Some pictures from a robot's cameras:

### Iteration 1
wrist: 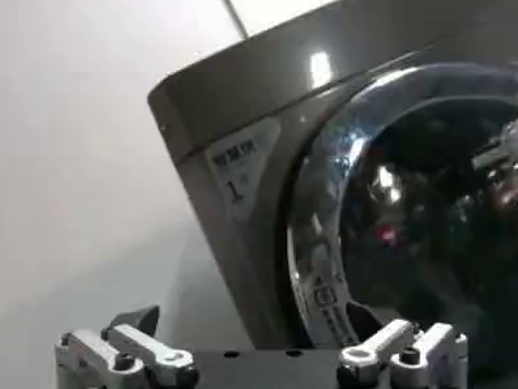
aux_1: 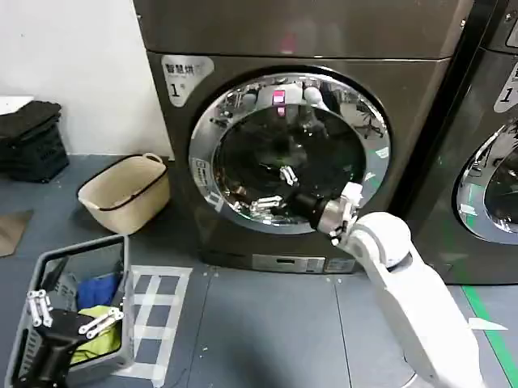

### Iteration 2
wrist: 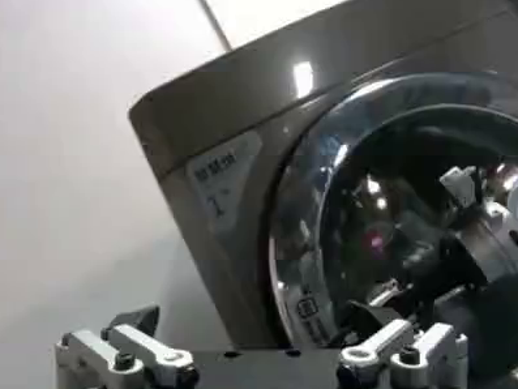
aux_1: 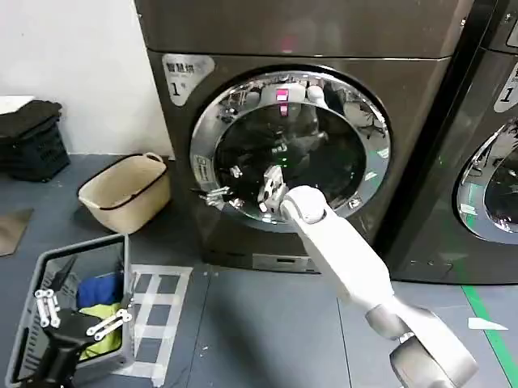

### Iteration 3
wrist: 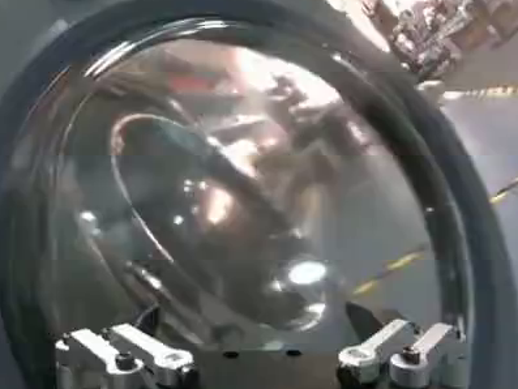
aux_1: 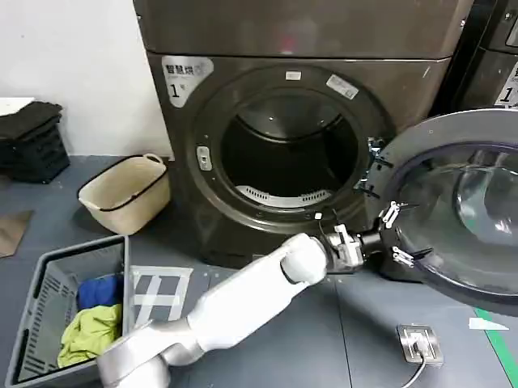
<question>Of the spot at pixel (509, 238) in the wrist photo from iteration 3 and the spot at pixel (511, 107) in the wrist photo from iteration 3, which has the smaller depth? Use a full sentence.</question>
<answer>Between the spot at pixel (509, 238) in the wrist photo from iteration 3 and the spot at pixel (511, 107) in the wrist photo from iteration 3, the one closer to the camera is the spot at pixel (509, 238) in the wrist photo from iteration 3.</answer>
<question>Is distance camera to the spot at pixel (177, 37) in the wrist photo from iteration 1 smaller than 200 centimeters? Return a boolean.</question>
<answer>true</answer>
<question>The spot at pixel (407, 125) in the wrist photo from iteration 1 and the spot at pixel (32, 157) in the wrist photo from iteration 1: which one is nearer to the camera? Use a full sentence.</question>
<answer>Between the spot at pixel (407, 125) in the wrist photo from iteration 1 and the spot at pixel (32, 157) in the wrist photo from iteration 1, the one that comes first in depth is the spot at pixel (407, 125) in the wrist photo from iteration 1.</answer>
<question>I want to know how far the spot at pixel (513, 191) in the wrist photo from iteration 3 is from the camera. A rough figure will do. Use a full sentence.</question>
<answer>The spot at pixel (513, 191) in the wrist photo from iteration 3 has a depth from the camera of 154 centimeters.</answer>
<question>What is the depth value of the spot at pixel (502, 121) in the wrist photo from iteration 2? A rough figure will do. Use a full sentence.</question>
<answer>The spot at pixel (502, 121) in the wrist photo from iteration 2 sits 67 centimeters from the camera.</answer>
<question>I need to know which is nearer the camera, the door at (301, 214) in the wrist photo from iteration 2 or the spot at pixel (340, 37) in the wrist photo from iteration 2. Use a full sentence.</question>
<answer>Looking at the door at (301, 214) in the wrist photo from iteration 2 and the spot at pixel (340, 37) in the wrist photo from iteration 2, the camera sits closer to the door at (301, 214) in the wrist photo from iteration 2.</answer>
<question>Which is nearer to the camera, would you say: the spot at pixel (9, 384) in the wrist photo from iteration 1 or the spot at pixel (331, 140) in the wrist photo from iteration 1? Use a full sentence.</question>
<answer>Of the spot at pixel (9, 384) in the wrist photo from iteration 1 and the spot at pixel (331, 140) in the wrist photo from iteration 1, the shallower in depth is the spot at pixel (331, 140) in the wrist photo from iteration 1.</answer>
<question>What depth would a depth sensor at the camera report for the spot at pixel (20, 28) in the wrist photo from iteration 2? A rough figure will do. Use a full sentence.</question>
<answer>Along the camera's viewing axis, the spot at pixel (20, 28) in the wrist photo from iteration 2 is 136 centimeters out.</answer>
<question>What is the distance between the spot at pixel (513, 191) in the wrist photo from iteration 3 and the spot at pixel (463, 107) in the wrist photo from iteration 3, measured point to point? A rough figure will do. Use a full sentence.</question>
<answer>Going straight from the spot at pixel (513, 191) in the wrist photo from iteration 3 to the spot at pixel (463, 107) in the wrist photo from iteration 3 covers 212 centimeters.</answer>
